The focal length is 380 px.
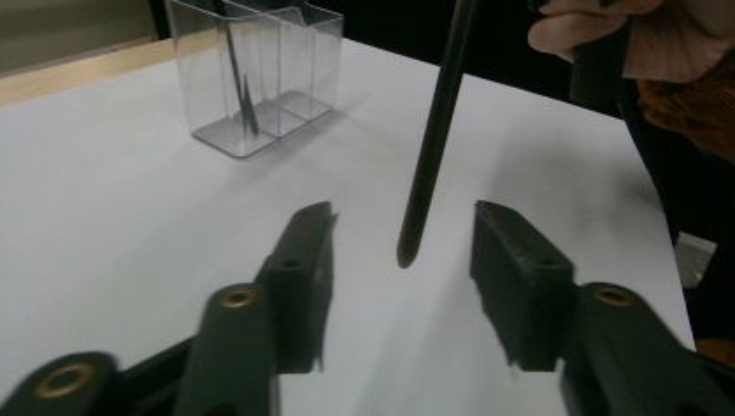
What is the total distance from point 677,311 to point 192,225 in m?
0.30

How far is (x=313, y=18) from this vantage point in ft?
1.08

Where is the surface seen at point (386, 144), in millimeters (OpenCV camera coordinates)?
(17, -55, 334)

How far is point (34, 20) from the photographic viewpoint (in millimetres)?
1180

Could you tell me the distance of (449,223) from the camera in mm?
265

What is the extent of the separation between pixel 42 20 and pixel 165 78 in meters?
1.26

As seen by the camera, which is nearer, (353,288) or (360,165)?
(353,288)

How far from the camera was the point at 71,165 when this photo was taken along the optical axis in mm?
254

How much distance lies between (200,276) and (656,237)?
1.053ft

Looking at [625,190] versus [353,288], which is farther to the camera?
[625,190]

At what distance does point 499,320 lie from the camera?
85 mm

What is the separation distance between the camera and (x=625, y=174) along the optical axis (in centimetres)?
35.6

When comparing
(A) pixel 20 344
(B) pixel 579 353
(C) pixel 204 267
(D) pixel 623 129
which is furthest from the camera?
(D) pixel 623 129

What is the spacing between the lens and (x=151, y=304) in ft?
0.61

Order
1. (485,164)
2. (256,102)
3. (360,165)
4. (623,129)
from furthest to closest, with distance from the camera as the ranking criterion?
(623,129) > (485,164) > (360,165) > (256,102)

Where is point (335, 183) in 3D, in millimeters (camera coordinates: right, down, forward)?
(-23, -18, 281)

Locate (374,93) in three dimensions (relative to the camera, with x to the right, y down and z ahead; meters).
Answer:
(0.007, -0.123, 0.411)

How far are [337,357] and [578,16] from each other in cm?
19.7

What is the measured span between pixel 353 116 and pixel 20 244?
26.0cm

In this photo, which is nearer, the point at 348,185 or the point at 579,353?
the point at 579,353

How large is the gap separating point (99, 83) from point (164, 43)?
0.583ft

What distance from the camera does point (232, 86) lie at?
25.2 centimetres

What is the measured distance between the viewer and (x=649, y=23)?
7.93 inches
